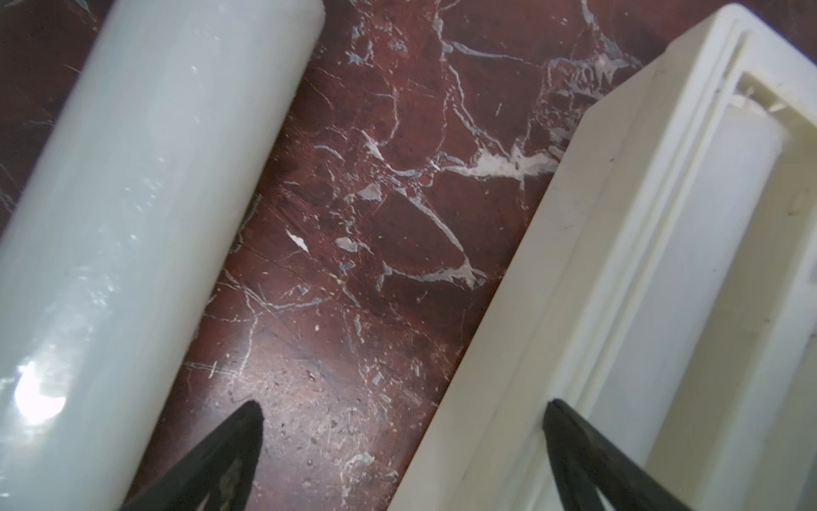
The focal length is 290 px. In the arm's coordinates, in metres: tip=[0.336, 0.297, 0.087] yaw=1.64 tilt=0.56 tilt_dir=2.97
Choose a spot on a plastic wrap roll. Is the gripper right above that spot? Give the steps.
Plastic wrap roll: pixel (120, 233)
Spot straight below the gripper: (384, 354)
Error right in the picture ~ -0.098 m
Error up in the picture ~ 0.056 m
Picture right, in the arm's axes = (cos(yaw), sin(yaw)) = (cos(1.64), sin(1.64)) = (-0.069, 0.998)
Picture up, in the arm's axes = (-sin(yaw), cos(yaw)) = (-0.998, -0.069)
Move = error right * picture right + error up * picture up = -0.098 * (-0.069, 0.998) + 0.056 * (-0.998, -0.069) = (-0.049, -0.102) m
Goal = tip + move = (0.336, 0.297) + (-0.049, -0.102) = (0.287, 0.195) m
Length of the move = sqrt((-0.049)**2 + (-0.102)**2) = 0.113 m
Lined up (within 0.02 m)? 0.113 >= 0.02, so no
